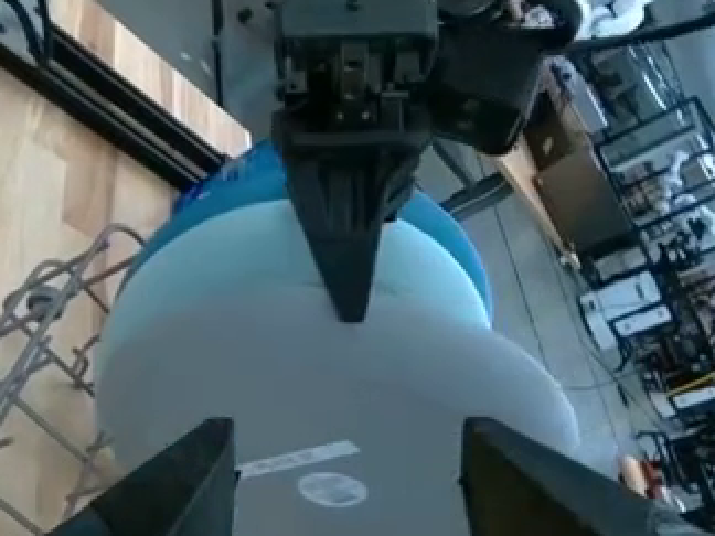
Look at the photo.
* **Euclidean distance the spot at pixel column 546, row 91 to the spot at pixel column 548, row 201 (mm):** 661
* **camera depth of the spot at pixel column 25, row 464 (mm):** 427
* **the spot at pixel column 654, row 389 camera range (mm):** 5377
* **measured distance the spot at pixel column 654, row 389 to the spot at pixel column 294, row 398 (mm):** 5541
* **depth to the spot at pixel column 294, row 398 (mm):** 343
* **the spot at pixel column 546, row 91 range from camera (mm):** 3434
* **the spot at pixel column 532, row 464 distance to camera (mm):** 88
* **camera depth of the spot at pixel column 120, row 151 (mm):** 664
